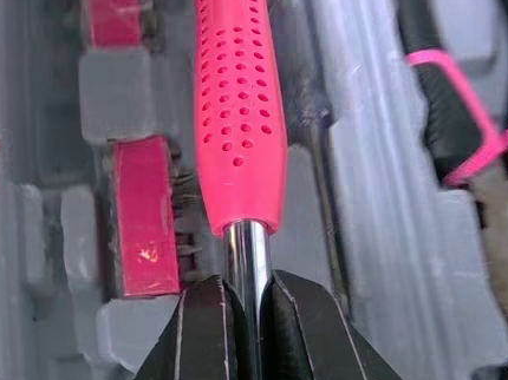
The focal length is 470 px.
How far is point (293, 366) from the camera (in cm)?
6.6
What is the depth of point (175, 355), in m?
0.066
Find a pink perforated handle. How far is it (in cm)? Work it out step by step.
Position in the image: (240, 128)
Opposite edges: (194, 107), (282, 101)
Size in the image = sqrt((282 - 194)^2 + (107 - 101)^2) = 88 px
Physical size ≈ 2.0 cm
Distance = focal length * physical size / size in the image = 470 * 2.0 / 88 = 10.7 cm
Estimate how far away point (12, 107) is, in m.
0.140
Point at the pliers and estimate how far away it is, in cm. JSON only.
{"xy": [507, 166], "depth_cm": 13.8}
